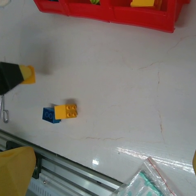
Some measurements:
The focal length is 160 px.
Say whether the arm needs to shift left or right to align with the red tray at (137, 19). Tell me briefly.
Compared with the jaws, the red tray at (137, 19) is off to the right.
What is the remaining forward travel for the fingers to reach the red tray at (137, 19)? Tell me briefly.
The axial distance from the jaws to the red tray at (137, 19) is 0.217 m.
